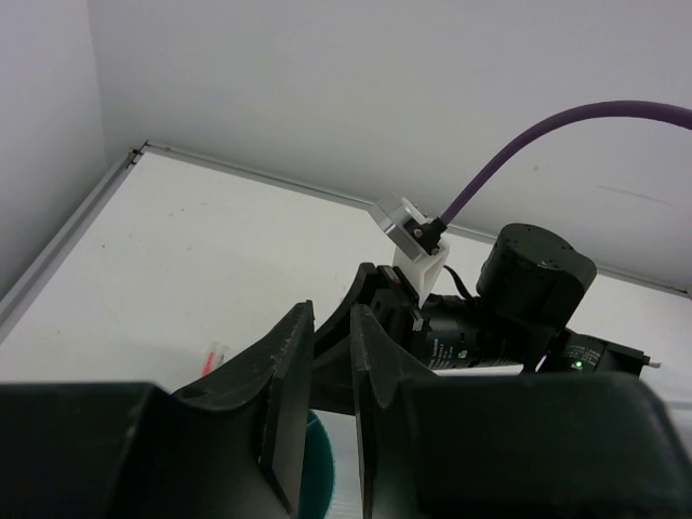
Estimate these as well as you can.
### Tell which is farther away: point column 173, row 290 or point column 480, row 70. Tell me briefly.
Point column 480, row 70, I'd say.

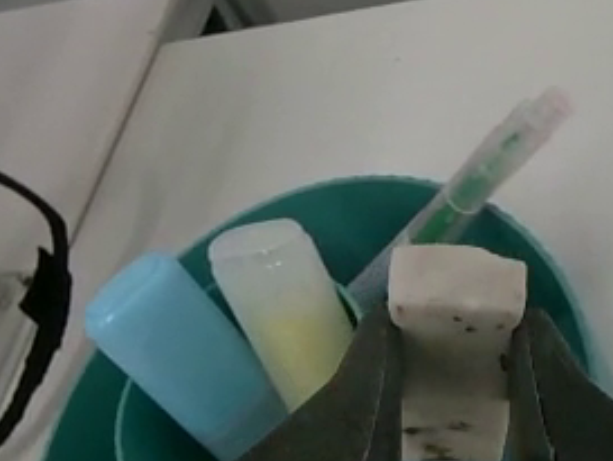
### Tell which is farther away: point column 380, row 75 or point column 562, row 88. Tell me briefly.
Point column 380, row 75, I'd say.

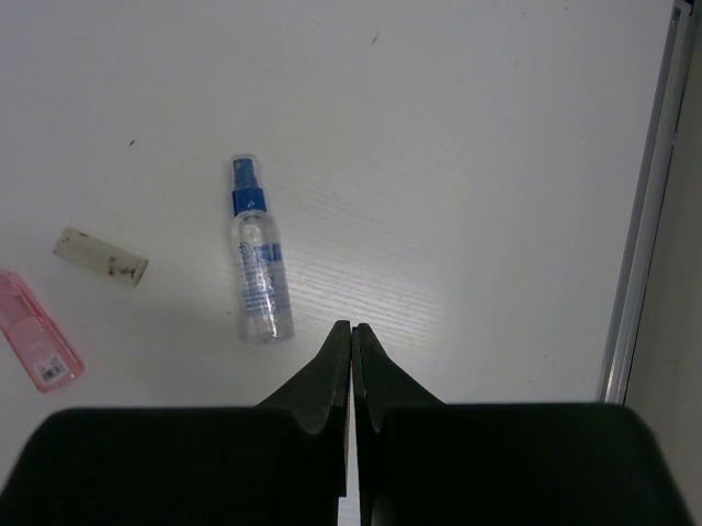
### Tell which is farther away: point column 101, row 236 or point column 680, row 233. Tell me briefly.
Point column 680, row 233, I'd say.

